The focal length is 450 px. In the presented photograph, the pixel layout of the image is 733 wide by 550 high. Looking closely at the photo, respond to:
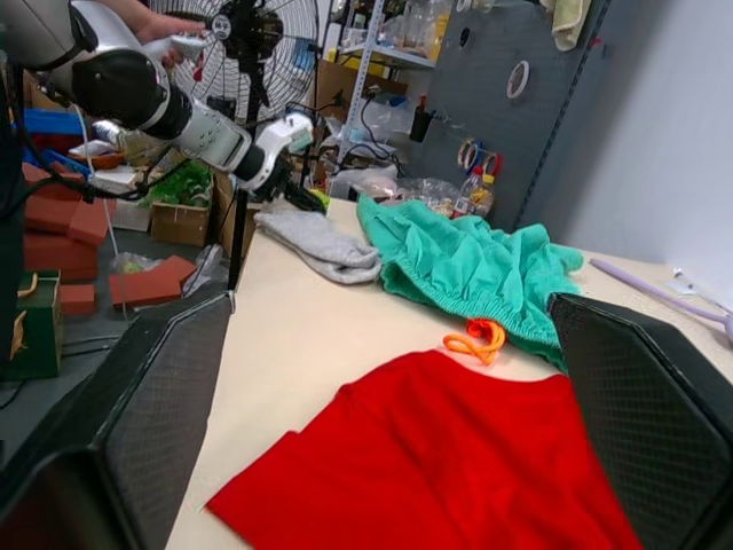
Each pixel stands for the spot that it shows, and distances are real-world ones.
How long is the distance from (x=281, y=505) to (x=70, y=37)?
33.1 centimetres

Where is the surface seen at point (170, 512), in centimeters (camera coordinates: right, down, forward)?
(-3.0, 3.8, 7.0)

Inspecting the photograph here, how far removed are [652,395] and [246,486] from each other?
7.76 inches

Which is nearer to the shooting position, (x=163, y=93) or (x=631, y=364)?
(x=631, y=364)

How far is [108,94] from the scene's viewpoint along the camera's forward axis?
1.143 ft

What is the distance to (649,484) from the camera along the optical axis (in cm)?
6.8

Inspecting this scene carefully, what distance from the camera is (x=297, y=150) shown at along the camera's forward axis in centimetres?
58.1

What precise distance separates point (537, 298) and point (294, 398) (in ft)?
1.079

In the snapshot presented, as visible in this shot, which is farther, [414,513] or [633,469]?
[414,513]

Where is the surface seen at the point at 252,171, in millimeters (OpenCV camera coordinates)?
(-133, -114, 534)

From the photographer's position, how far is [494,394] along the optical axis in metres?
0.336

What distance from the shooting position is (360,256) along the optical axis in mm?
499

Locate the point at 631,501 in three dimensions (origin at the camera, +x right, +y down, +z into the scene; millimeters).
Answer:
(42, 37, 72)

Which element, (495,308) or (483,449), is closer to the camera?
(483,449)

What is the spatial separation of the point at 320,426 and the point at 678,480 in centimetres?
22.0

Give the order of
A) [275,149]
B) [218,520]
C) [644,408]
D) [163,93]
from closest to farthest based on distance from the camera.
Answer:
[644,408] < [218,520] < [163,93] < [275,149]

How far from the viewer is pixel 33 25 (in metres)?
0.295

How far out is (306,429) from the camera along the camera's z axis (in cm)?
25.6

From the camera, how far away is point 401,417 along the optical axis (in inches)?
11.24

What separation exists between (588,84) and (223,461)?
113.2cm

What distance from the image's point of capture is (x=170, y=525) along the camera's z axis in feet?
0.231

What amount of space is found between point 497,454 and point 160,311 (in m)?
0.254

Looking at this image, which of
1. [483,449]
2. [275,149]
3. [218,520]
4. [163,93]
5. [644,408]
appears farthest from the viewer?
[275,149]
